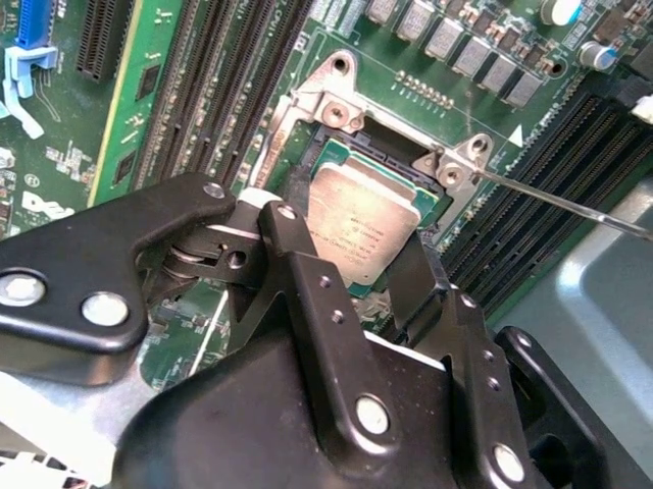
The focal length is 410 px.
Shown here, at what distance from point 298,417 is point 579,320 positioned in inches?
5.46

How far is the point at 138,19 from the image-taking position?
92 millimetres

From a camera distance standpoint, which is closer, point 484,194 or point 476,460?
point 476,460

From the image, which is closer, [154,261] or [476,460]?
[476,460]

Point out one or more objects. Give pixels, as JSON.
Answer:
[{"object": "thin wire locking lever", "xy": [571, 204]}]

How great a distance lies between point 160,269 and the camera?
0.097 meters

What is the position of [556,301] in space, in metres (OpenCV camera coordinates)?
(0.096, 0.024, 0.166)

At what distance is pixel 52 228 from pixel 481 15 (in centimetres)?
12.5

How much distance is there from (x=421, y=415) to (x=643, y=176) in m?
0.141

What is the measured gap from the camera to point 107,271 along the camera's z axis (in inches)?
2.54

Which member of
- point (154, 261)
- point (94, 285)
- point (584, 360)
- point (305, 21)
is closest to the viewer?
point (94, 285)

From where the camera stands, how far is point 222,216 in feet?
0.331

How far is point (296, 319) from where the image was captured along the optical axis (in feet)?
0.247

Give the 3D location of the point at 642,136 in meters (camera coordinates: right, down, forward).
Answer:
(0.109, -0.036, 0.137)

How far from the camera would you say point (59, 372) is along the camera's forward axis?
0.181 feet

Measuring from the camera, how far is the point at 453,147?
0.464 feet

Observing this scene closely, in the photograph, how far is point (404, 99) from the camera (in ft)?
0.436

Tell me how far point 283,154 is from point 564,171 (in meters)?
0.101
